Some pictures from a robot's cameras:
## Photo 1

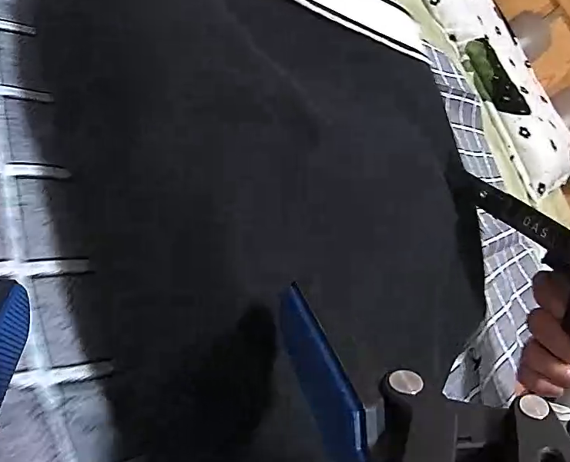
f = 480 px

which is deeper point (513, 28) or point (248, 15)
point (513, 28)
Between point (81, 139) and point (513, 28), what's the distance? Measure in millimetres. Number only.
1382
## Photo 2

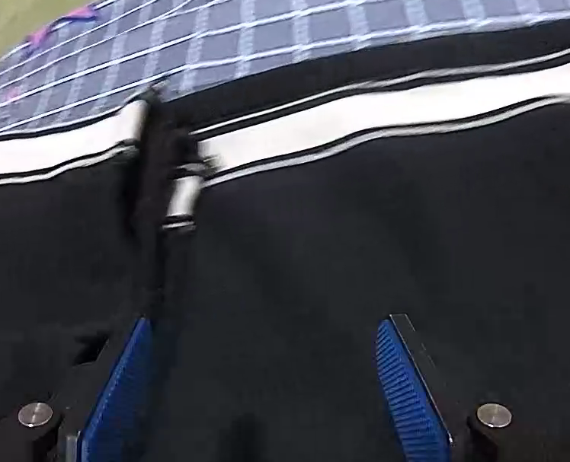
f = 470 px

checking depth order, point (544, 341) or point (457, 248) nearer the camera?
point (544, 341)
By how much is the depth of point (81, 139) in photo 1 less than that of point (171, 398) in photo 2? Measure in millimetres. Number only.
51
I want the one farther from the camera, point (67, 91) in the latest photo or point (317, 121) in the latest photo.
point (67, 91) in the latest photo
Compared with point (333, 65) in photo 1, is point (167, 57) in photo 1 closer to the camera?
Yes
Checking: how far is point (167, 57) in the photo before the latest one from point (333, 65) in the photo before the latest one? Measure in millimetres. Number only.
113
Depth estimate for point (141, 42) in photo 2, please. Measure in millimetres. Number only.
383
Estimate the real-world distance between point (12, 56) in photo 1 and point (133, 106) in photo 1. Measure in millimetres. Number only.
66
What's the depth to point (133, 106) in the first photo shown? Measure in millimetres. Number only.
138
